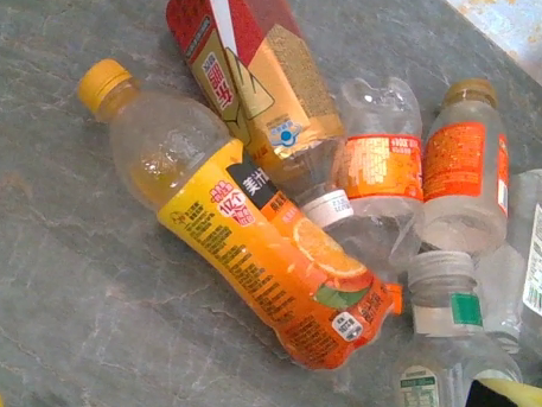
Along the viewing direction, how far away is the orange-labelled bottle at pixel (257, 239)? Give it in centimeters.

Roughly 23.3 centimeters from the viewpoint.

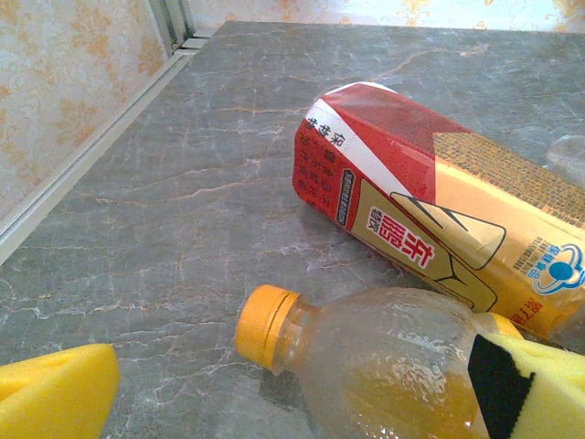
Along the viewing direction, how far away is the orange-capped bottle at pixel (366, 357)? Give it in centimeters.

Roughly 11.3 centimeters from the viewpoint.

